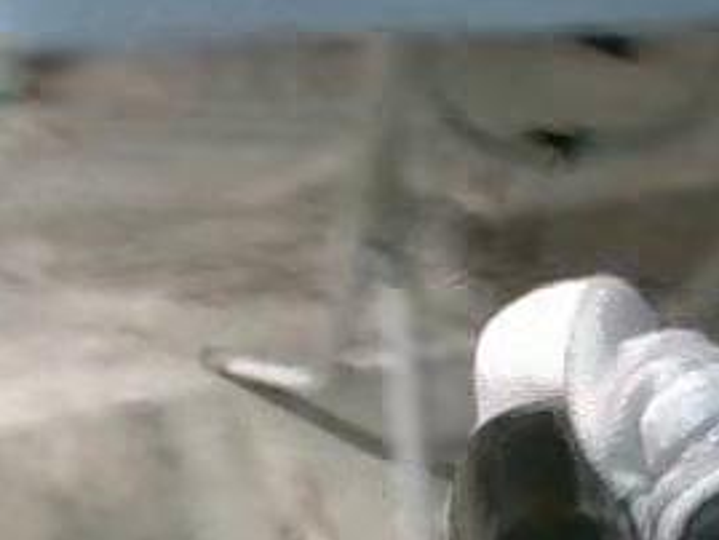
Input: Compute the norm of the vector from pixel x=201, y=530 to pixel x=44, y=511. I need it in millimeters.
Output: About 153 mm.
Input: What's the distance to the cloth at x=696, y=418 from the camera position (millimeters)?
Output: Maybe 77 mm.
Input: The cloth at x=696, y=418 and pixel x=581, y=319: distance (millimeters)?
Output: Roughly 20 mm.
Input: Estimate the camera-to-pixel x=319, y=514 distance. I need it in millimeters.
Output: About 1084 mm from the camera.
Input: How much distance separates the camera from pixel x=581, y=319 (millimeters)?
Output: 94 mm, roughly.
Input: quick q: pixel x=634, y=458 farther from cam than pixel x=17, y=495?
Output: No.
